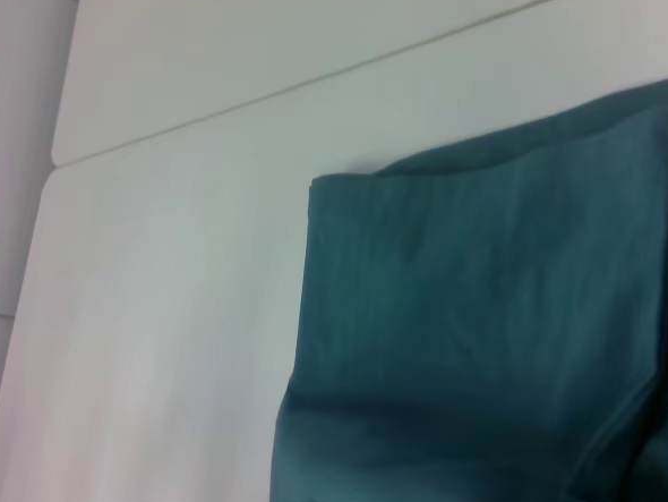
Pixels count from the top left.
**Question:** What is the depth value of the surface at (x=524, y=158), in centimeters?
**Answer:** roughly 32.9 centimeters

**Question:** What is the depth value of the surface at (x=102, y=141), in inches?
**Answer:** roughly 26.6 inches

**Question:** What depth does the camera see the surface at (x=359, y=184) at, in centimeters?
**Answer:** roughly 39.5 centimeters

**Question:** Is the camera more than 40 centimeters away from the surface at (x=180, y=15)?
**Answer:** yes

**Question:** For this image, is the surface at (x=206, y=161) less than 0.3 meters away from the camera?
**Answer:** no

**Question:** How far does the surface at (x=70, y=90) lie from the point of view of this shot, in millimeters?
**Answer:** roughly 762 millimeters

